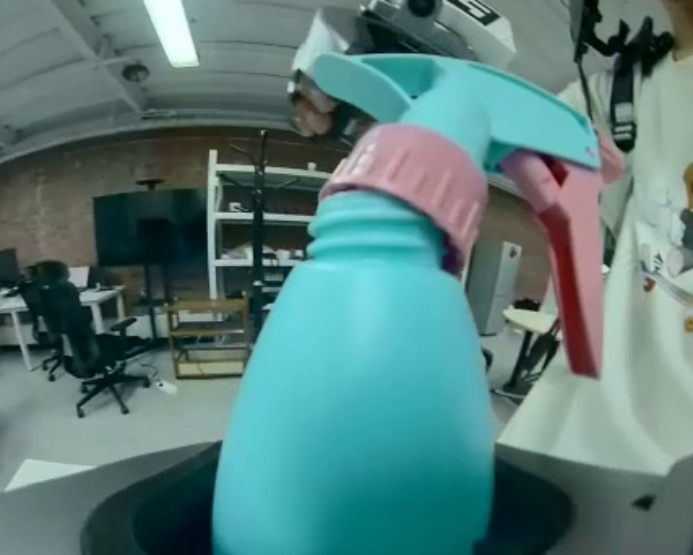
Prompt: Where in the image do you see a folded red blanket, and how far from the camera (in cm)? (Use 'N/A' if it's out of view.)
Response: N/A

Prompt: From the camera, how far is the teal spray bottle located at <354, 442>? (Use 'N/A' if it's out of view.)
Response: About 4 centimeters

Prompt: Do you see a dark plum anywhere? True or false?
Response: False

